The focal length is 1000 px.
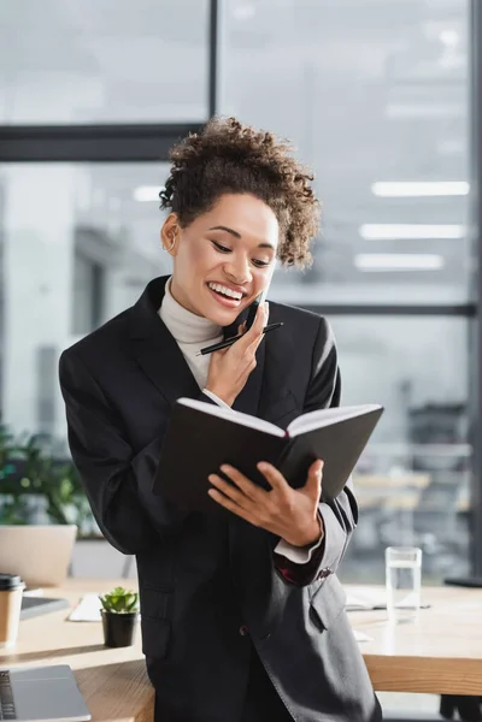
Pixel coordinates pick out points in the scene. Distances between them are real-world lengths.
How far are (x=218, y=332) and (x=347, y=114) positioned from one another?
291 centimetres

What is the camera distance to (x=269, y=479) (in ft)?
4.47

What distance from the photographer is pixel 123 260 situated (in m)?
4.39

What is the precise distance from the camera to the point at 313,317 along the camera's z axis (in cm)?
172

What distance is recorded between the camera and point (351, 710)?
5.16 feet

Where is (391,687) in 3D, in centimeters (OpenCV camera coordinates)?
(27, 59, 180)

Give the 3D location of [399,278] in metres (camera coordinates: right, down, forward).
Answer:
(0.68, -0.35, 4.25)

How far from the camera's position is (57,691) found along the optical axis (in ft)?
4.93

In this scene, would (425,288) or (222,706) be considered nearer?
(222,706)

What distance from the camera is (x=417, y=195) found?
14.0 feet

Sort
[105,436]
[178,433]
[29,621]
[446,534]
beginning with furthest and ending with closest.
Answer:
[446,534] > [29,621] > [105,436] > [178,433]

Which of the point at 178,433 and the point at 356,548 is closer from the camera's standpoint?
the point at 178,433

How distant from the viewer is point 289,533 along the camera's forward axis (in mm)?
1434

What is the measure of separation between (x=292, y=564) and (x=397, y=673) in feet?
1.49

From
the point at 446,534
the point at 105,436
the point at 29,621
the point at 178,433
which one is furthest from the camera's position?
the point at 446,534

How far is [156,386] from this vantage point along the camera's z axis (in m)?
1.62

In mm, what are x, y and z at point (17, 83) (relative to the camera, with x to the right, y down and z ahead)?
(-1019, -1266, 4543)

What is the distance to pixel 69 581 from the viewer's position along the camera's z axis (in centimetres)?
272

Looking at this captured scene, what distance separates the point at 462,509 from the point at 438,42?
2025mm

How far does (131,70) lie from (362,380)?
1.75 m

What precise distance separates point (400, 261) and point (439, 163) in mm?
465

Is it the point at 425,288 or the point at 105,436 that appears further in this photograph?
the point at 425,288

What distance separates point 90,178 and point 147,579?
3.17m
